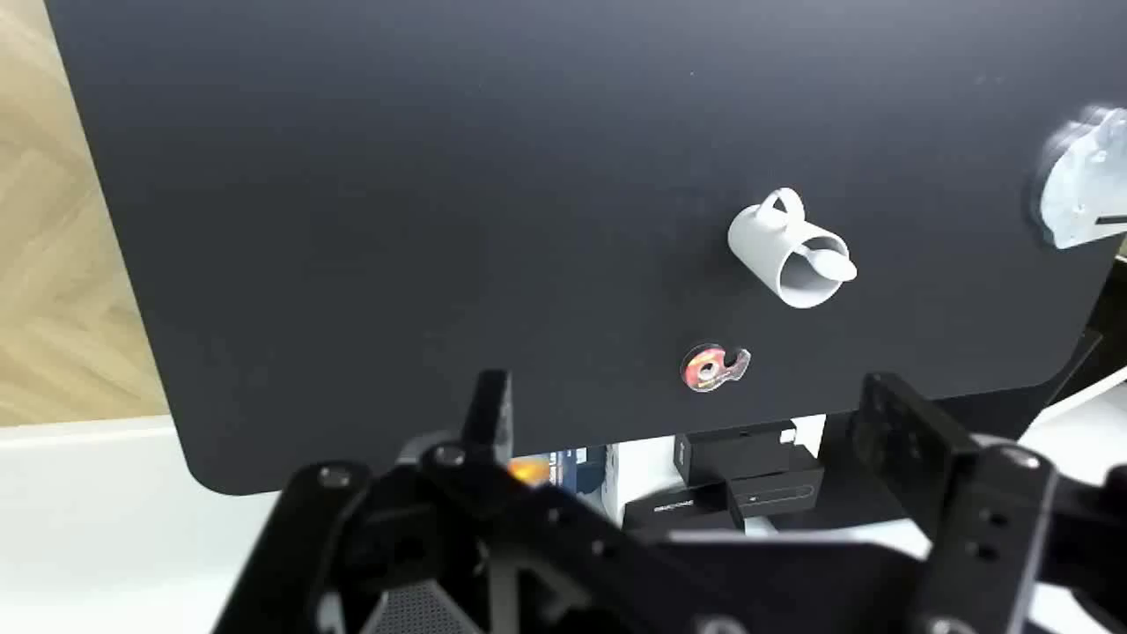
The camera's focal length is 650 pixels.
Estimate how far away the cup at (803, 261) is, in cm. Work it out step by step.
Physical span ≈ 14.0 cm
Endpoints: (748, 207), (834, 292)
Apparent span = sqrt((834 - 748)^2 + (292 - 207)^2) = 121 px
Depth = focal length * physical span / apparent span = 650 * 14.0 / 121 = 75.2 cm
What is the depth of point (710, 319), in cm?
84.6
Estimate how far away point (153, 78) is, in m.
0.576
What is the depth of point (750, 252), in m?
0.734
